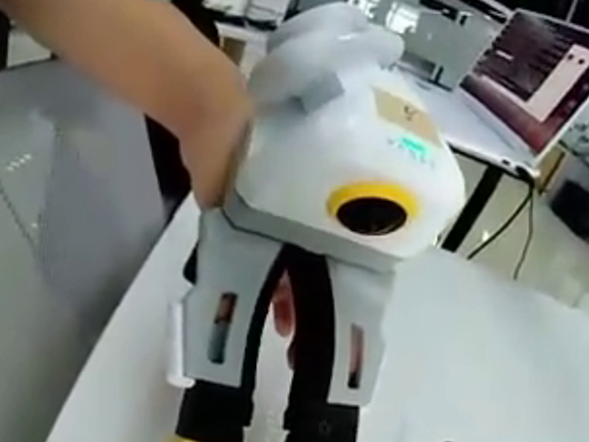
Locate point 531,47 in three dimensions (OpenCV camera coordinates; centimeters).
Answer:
(41.5, -32.4, 59.5)

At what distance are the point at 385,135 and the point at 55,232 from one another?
0.243m

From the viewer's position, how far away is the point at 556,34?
0.541m

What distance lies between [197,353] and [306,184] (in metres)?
0.068

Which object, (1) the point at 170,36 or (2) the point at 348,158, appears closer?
(2) the point at 348,158

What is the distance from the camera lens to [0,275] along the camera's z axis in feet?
0.682

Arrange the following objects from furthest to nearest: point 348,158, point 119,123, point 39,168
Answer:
1. point 119,123
2. point 39,168
3. point 348,158

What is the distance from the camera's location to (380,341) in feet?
0.536

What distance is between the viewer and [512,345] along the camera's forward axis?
0.414m

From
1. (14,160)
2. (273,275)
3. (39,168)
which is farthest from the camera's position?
(39,168)

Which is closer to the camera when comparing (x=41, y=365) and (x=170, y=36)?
(x=170, y=36)

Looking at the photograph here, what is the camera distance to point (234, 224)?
15.1cm

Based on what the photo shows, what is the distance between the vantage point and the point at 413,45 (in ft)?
15.409

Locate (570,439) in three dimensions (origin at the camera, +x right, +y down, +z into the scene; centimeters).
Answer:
(30.0, 20.6, 31.6)

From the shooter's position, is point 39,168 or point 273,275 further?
point 39,168

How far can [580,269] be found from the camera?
3.349 meters

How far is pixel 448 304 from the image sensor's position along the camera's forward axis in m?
0.434

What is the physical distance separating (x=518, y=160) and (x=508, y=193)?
3896mm

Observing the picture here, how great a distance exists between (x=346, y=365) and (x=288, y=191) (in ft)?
0.240

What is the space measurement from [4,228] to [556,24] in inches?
31.47

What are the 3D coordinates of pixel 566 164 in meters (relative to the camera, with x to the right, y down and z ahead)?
(3.295, -0.852, 4.212)

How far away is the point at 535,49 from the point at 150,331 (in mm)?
719

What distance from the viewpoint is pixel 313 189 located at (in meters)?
0.125
